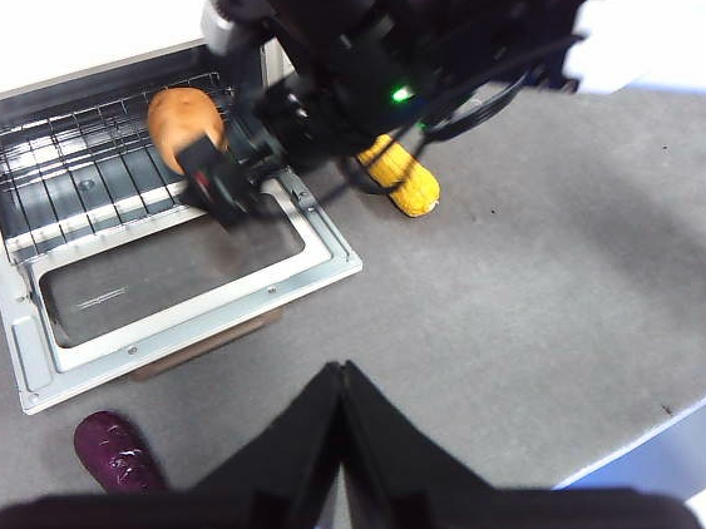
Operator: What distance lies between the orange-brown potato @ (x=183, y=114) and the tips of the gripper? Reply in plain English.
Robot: The distance from the fingertips to the orange-brown potato @ (x=183, y=114) is 40.7 centimeters.
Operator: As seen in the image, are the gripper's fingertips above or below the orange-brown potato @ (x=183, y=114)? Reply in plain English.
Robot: The gripper's fingertips appear below the orange-brown potato @ (x=183, y=114) in the image.
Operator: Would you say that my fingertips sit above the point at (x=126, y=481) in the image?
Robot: Yes.
